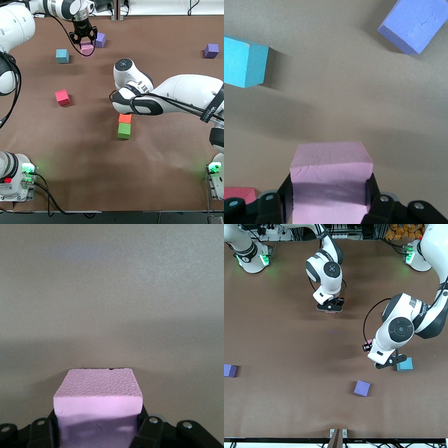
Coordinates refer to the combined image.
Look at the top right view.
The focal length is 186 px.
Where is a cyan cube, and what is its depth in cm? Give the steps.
Location: (233, 58)
Opposite edges: (225, 82), (236, 40)
Size in pixels = √((236 - 225)² + (82 - 40)²) = 43 px
True size ≈ 5.7 cm
Depth = focal length · true size / size in pixels = 186 · 5.7 / 43 = 24.7 cm
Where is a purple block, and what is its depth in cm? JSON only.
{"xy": [416, 24], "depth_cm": 22.2}
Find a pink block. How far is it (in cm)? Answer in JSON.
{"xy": [331, 184], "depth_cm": 13.7}
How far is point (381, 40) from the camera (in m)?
0.283
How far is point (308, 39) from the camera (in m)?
0.284
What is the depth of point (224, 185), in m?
0.367
